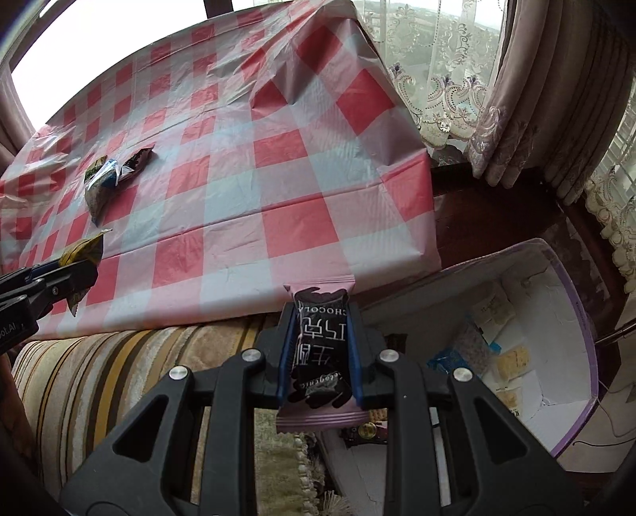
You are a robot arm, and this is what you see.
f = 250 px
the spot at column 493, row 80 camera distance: 64.9 cm
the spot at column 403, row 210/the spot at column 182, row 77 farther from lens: the spot at column 182, row 77
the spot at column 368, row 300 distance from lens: 18.9 cm
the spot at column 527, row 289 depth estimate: 25.0 cm
